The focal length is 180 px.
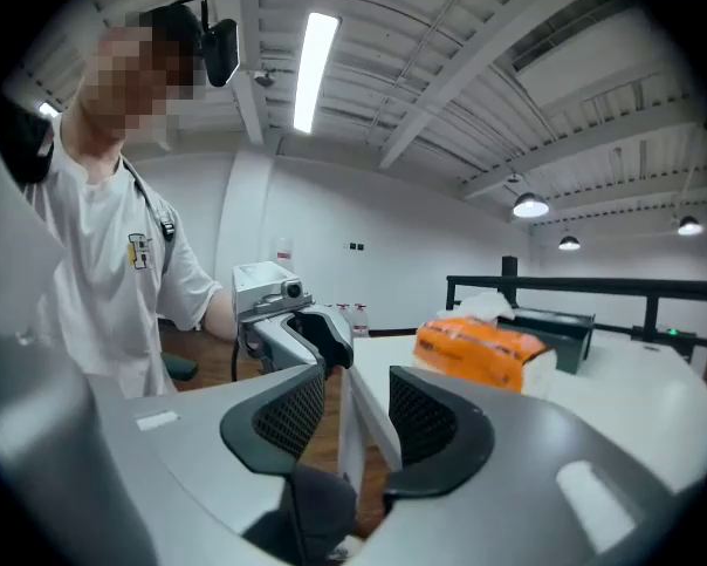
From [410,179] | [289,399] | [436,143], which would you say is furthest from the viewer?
[410,179]

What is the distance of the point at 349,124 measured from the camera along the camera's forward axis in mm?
1973

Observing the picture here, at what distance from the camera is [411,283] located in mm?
2793

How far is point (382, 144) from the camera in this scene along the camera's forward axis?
91.92 inches

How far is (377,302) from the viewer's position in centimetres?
268.0

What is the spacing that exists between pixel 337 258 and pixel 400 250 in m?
1.019

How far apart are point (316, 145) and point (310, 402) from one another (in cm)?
317.5

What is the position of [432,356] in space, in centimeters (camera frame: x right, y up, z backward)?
(10.2, -9.6, -20.9)

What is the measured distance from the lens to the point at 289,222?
232.8 centimetres

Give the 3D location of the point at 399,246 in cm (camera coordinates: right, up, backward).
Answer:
(73.5, 57.8, -273.1)

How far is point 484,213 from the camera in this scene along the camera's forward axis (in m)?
3.112

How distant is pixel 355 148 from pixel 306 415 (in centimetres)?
326.8

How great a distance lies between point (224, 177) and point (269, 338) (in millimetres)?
3008

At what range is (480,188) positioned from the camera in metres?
2.586

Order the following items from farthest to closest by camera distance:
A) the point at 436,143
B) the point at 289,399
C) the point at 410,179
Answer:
the point at 410,179 → the point at 436,143 → the point at 289,399

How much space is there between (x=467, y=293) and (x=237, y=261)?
371.2cm

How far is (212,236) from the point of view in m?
2.030

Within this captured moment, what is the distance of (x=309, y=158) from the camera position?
231.5cm

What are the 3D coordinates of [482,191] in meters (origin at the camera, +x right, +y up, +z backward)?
(2.366, 1.672, -2.599)

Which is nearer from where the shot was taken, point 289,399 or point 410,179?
point 289,399

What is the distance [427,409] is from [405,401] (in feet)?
0.054

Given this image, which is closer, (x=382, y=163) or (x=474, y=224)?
(x=382, y=163)

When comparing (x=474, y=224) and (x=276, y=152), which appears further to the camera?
(x=474, y=224)
